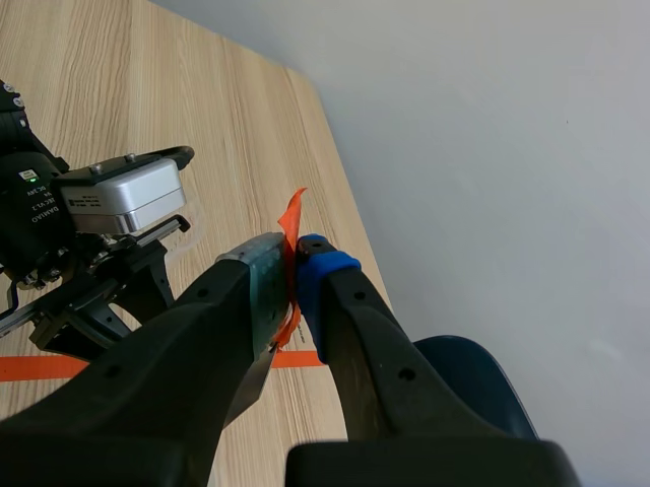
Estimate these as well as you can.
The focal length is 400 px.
How far is the point at (x=295, y=423) from me, looking through this camera?
Approximately 16.7 inches
I want to know how far the point at (x=609, y=138) is from the camera.
Approximately 32.1 inches
Estimate the camera's range to the point at (x=616, y=73).
Approximately 29.4 inches
Estimate how far from the lens the point at (x=31, y=379) is.
Approximately 12.2 inches
